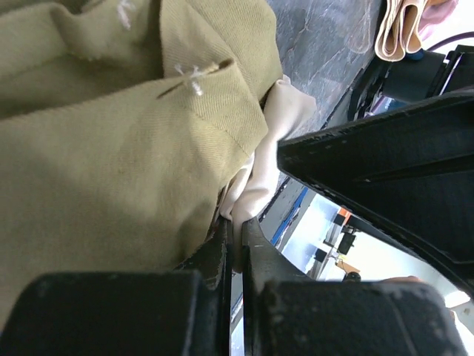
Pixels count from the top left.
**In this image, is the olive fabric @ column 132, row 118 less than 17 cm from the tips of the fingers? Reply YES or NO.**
YES

